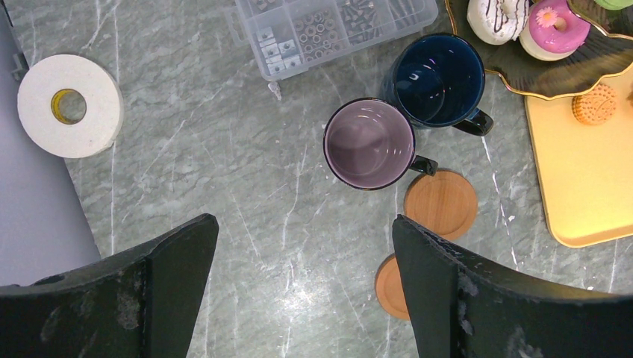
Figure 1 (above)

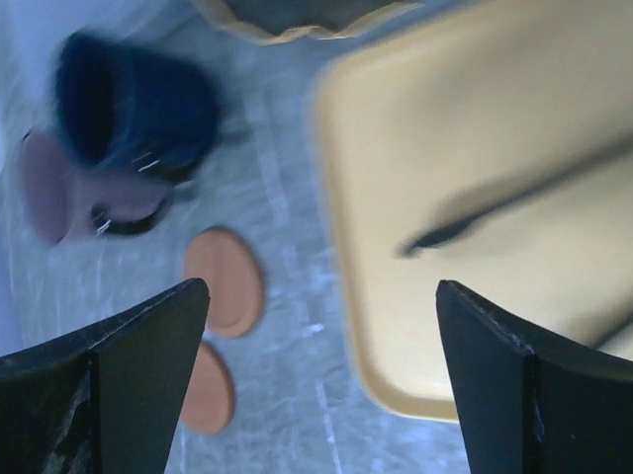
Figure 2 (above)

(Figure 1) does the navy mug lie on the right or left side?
Right

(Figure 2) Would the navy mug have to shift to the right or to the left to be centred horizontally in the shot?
Right

